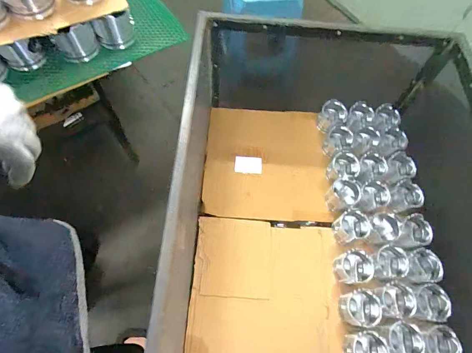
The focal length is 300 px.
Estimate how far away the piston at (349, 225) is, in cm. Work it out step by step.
Opposite edges: (331, 227), (371, 227)
Real span ≈ 12.3 cm
Apparent span = 371 − 331 = 40 px
Distance from the camera = focal length × real span ÷ apparent span = 300 × 12.3 ÷ 40 = 92.2 cm
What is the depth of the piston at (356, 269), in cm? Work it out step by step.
Opposite edges: (333, 266), (374, 266)
Real span ≈ 12.0 cm
Apparent span = 374 − 333 = 41 px
Distance from the camera = focal length × real span ÷ apparent span = 300 × 12.0 ÷ 41 = 87.8 cm
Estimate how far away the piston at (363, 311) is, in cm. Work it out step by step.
Opposite edges: (338, 308), (382, 308)
Real span ≈ 11.9 cm
Apparent span = 382 − 338 = 44 px
Distance from the camera = focal length × real span ÷ apparent span = 300 × 11.9 ÷ 44 = 81.1 cm
